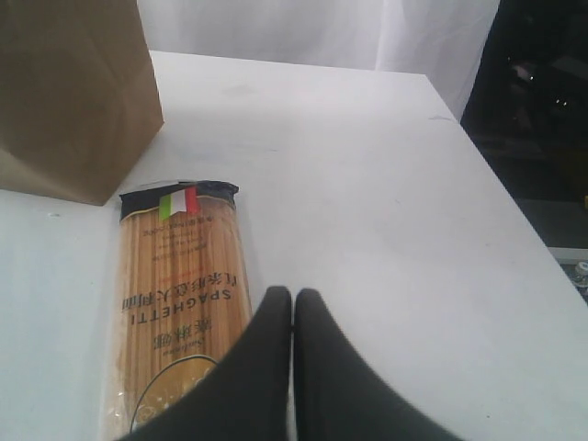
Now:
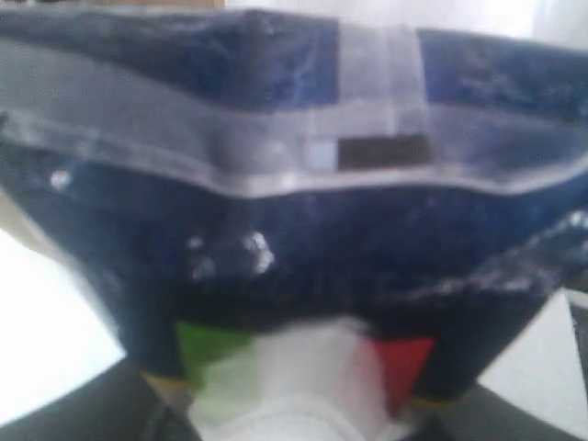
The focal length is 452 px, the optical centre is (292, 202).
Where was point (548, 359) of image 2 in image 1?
[480, 208]
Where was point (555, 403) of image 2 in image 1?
[497, 236]
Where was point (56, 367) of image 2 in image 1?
out of view
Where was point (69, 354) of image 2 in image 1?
out of view
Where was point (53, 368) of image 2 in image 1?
out of view
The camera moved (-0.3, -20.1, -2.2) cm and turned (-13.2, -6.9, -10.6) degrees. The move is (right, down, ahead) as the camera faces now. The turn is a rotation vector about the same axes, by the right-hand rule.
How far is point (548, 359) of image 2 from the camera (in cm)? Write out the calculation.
In image 1: (480, 208)
Lens distortion: small
Without the rotation = (480, 208) rotated by (13.2, 6.9, 10.6) degrees = (556, 143)
Disparity in y = 143 - 359 = -216 px
Pixels from centre = 143 - 202 = -59 px
Depth = (focal length · move down - pixels from centre · move ahead) / disparity = (452 · (-20.1) - (-59) · (-2.2)) / (-216) = (-9085.2 - 129.8) / (-216) = -9215 / (-216) = 42.7 cm
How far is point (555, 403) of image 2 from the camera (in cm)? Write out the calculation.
In image 1: (497, 236)
Lens distortion: small
Without the rotation = (497, 236) rotated by (13.2, 6.9, 10.6) degrees = (566, 176)
Disparity in y = 176 - 403 = -227 px
Pixels from centre = 176 - 202 = -26 px
Depth = (focal length · move down - pixels from centre · move ahead) / disparity = (452 · (-20.1) - (-26) · (-2.2)) / (-227) = (-9085.2 - 57.2) / (-227) = -9142.4 / (-227) = 40.3 cm
